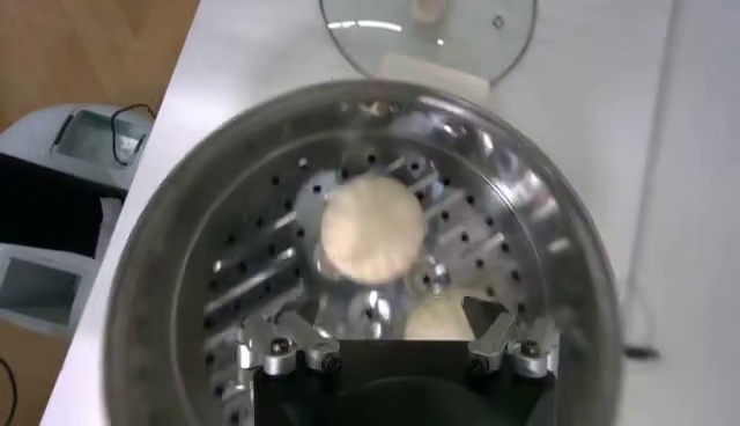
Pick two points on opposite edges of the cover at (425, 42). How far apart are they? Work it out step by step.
True span ≈ 25.6 cm
Endpoints: (333, 42), (530, 42)
Span in the image = 530 − 333 = 197 px
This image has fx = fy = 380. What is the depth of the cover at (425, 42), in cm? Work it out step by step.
Distance from the camera = focal length × true span ÷ span in the image = 380 × 25.6 ÷ 197 = 49.4 cm
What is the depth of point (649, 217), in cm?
47.5
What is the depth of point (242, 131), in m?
0.229
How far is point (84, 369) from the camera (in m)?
0.407
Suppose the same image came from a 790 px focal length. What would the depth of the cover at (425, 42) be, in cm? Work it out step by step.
Distance from the camera = focal length × true span ÷ span in the image = 790 × 25.6 ÷ 197 = 102.7 cm
